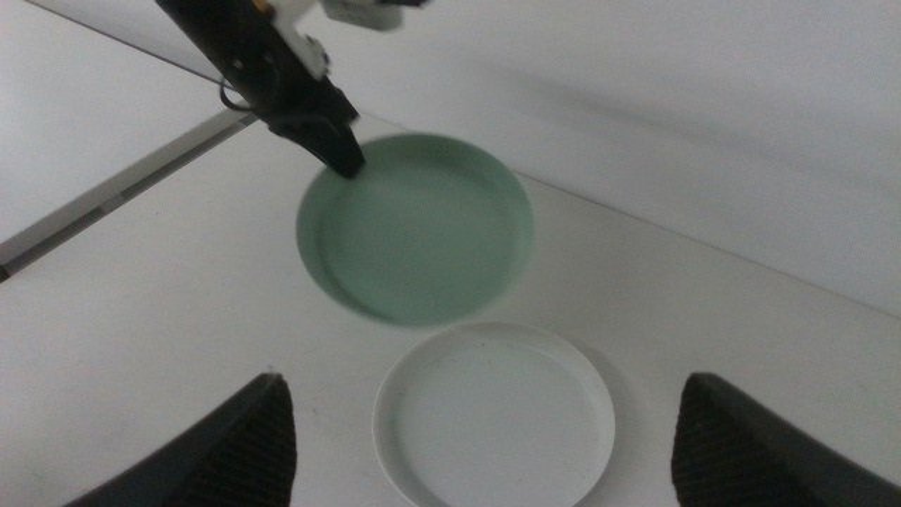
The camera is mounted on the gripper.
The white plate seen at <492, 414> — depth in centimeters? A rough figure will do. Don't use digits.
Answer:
Fifty-one centimetres.
